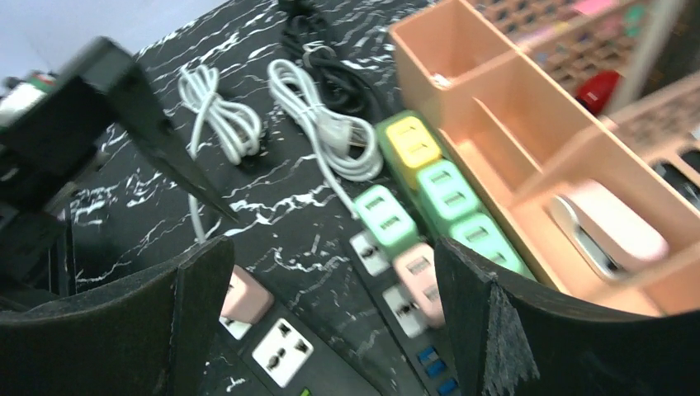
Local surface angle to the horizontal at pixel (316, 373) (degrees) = 1°
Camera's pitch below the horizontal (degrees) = 59°
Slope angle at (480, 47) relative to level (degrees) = 88°
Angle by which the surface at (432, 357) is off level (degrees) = 1°
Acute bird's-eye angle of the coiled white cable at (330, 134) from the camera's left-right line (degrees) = 60°
